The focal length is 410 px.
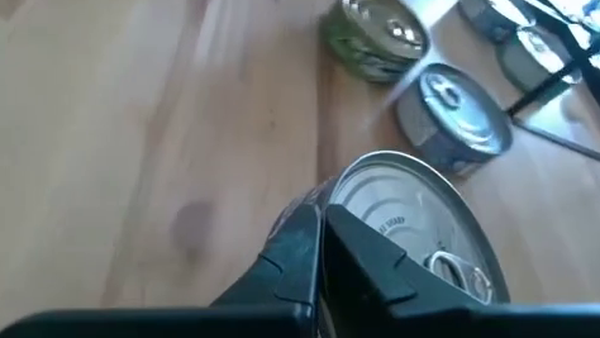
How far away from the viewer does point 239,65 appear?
0.27 m

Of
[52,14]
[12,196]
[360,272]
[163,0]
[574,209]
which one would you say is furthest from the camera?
[574,209]

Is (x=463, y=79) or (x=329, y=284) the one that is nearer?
(x=329, y=284)

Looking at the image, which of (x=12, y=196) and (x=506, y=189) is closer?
(x=12, y=196)

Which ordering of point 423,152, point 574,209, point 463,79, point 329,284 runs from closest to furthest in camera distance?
1. point 329,284
2. point 423,152
3. point 463,79
4. point 574,209

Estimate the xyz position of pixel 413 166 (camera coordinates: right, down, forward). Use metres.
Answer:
(0.041, -0.001, 0.150)

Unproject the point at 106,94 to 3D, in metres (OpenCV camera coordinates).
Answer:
(-0.100, -0.039, 0.208)

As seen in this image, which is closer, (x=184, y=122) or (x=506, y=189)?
(x=184, y=122)

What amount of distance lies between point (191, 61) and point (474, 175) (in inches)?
8.86

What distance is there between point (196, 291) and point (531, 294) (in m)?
0.22

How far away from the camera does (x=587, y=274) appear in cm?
32.3

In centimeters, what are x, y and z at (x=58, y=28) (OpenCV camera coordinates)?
(-13.1, -7.6, 21.5)

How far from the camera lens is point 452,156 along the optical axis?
11.43 inches

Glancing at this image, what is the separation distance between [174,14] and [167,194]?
0.13 metres

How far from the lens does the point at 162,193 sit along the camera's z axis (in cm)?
19.5

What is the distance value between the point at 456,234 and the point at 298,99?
154mm

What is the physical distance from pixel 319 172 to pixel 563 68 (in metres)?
0.25

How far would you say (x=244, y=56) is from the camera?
0.897 ft

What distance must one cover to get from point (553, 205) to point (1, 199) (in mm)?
384

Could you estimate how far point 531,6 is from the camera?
0.58 m

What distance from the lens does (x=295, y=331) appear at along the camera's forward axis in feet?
0.12

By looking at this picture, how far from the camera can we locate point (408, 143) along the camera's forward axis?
0.30 m

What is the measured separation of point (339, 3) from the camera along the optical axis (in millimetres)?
308
